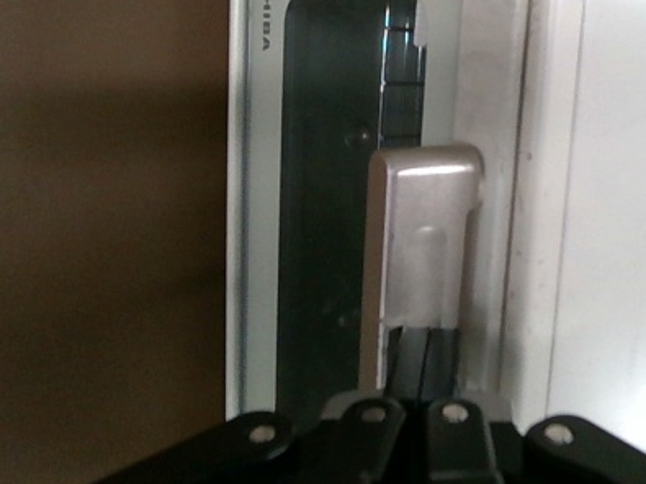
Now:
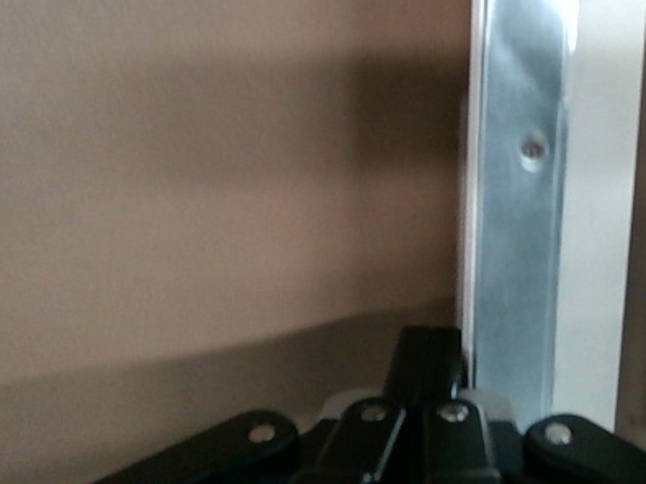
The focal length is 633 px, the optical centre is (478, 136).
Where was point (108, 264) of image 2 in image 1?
out of view
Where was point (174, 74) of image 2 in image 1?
out of view
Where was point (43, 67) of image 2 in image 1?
out of view
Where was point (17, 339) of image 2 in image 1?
out of view
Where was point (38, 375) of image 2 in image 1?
out of view
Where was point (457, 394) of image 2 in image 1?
on the gripper
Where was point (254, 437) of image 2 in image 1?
on the gripper
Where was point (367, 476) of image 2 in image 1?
on the gripper
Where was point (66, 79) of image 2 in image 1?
out of view
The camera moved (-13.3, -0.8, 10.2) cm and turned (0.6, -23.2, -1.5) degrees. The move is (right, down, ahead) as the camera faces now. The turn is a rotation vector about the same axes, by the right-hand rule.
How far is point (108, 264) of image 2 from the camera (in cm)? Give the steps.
Match in image 1: out of view, so can't triangulate
Depth by eye: about 14.0 cm
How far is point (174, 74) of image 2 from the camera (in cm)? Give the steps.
Match in image 1: out of view, so can't triangulate
Depth by eye: about 14.0 cm
